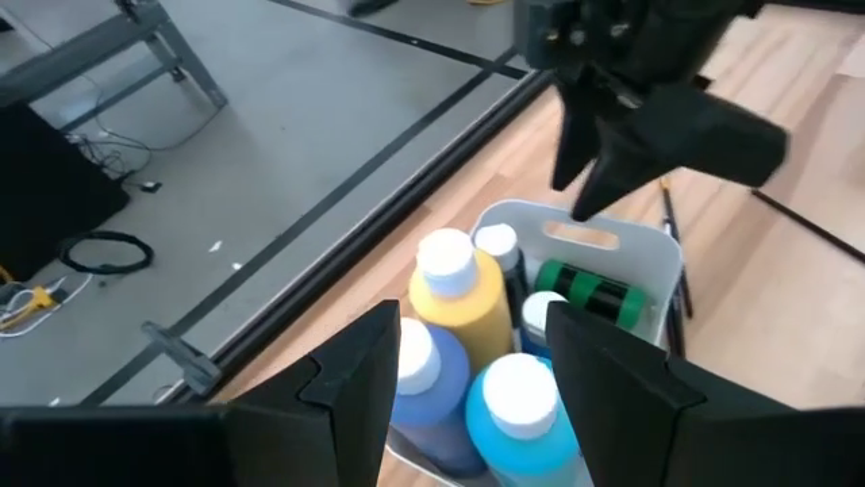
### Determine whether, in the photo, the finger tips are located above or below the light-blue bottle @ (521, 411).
Above

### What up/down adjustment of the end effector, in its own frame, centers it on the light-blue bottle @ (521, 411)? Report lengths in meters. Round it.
0.06 down

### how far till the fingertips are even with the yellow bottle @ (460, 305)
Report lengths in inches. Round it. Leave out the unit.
4

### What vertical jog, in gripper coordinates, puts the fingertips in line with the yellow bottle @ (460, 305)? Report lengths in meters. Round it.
0.04 down

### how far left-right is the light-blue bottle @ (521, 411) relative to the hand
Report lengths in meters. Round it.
0.02 to the right

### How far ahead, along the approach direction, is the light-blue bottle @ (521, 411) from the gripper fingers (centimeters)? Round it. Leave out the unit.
4

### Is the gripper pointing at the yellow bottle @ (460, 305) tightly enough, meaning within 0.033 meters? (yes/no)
No

